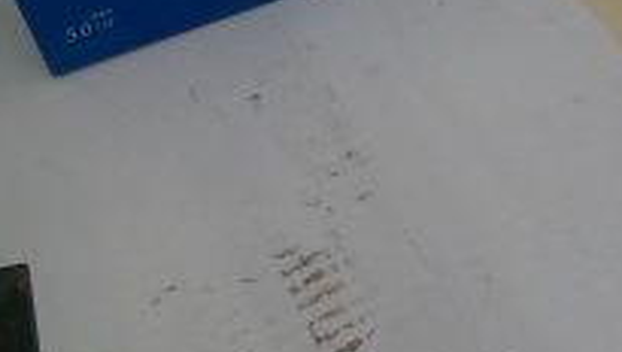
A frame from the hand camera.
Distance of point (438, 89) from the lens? 44.7 cm
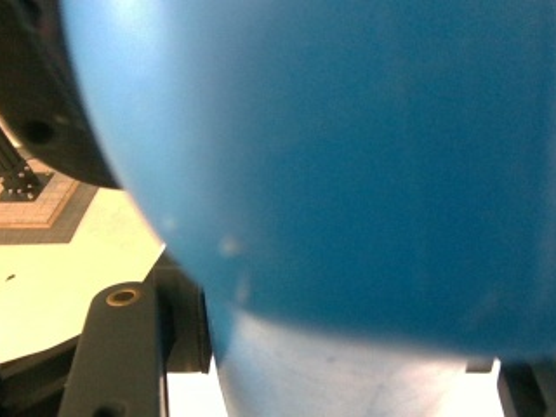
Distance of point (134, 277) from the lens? 119.5 cm
